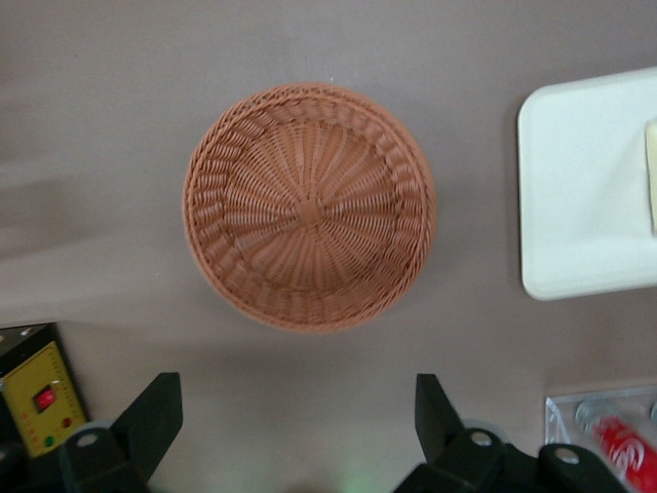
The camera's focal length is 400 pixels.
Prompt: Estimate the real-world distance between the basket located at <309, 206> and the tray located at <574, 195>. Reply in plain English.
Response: Somewhere around 33.3 cm.

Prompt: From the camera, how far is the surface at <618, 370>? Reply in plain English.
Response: Looks like 57.1 cm.

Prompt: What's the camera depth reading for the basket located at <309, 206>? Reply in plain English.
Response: 49.6 cm.

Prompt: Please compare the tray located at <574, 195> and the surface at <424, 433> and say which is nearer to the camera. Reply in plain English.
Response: The surface at <424, 433>, I think.

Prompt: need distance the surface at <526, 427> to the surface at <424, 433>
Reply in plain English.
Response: Straight line: 58.1 cm.

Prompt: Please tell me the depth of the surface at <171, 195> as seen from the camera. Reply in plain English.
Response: Somewhere near 51.2 cm.

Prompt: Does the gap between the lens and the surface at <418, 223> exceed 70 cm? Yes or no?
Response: no

